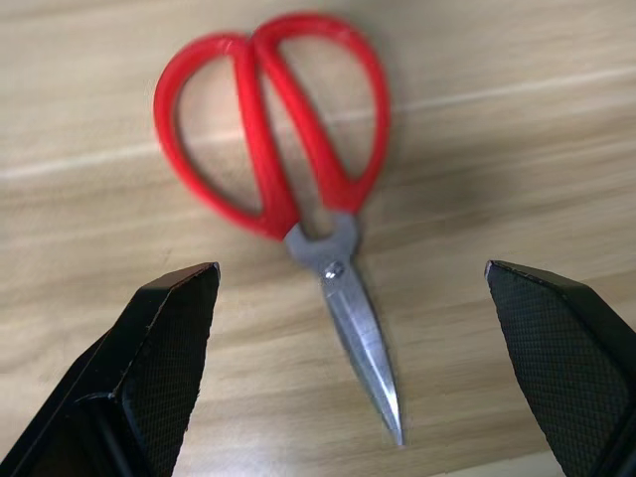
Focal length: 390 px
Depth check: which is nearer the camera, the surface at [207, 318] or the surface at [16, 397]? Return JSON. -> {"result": "surface at [207, 318]"}
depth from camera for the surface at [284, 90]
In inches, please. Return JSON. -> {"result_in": 6.1}
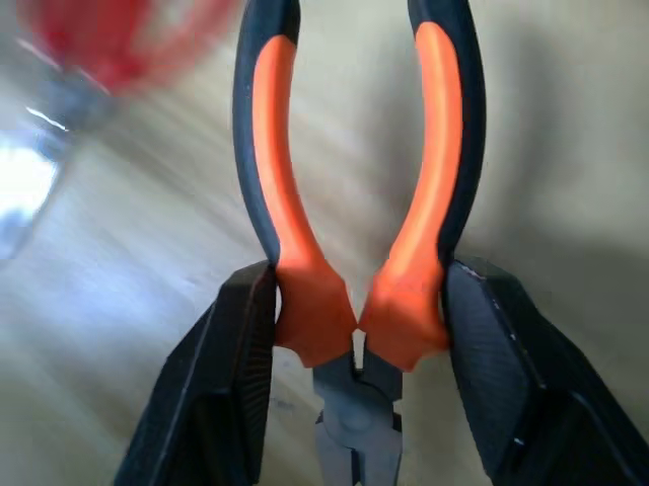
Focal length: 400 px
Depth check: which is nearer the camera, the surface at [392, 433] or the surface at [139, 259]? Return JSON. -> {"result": "surface at [392, 433]"}
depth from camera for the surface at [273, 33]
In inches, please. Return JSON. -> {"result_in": 3.1}
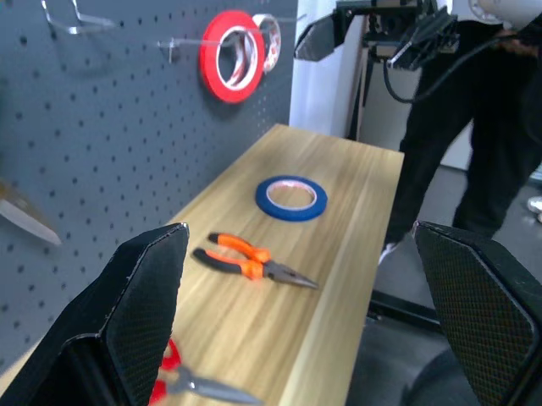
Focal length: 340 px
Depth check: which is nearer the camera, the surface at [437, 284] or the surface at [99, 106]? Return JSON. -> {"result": "surface at [437, 284]"}
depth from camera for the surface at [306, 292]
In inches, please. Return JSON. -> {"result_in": 15.1}
